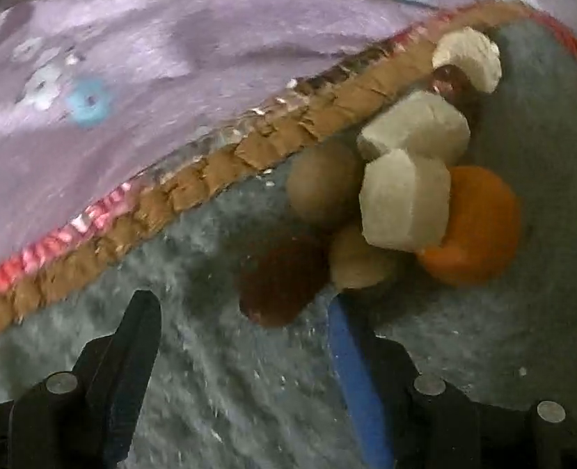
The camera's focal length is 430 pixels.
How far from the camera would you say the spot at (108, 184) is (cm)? Approx. 14.7cm.
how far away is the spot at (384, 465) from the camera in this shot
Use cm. Approx. 6.9cm.
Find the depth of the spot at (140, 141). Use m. Approx. 0.152m.
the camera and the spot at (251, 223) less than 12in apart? Yes.
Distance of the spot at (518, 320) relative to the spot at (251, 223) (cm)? Approx. 9.5cm.
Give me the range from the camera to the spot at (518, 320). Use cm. Approx. 12.5cm.
